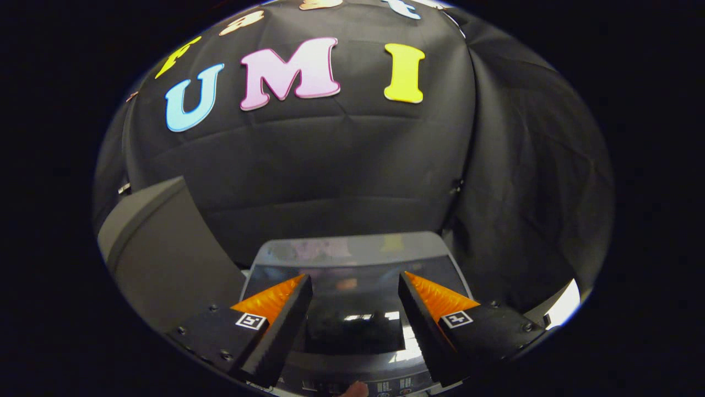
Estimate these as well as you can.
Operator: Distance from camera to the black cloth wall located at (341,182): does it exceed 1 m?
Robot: no
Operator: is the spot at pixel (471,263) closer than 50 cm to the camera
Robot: no
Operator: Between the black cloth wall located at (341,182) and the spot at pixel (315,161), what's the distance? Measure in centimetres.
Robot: 13.5 cm
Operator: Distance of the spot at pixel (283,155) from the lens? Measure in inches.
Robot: 22.9 in
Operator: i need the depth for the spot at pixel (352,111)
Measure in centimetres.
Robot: 53.7 cm
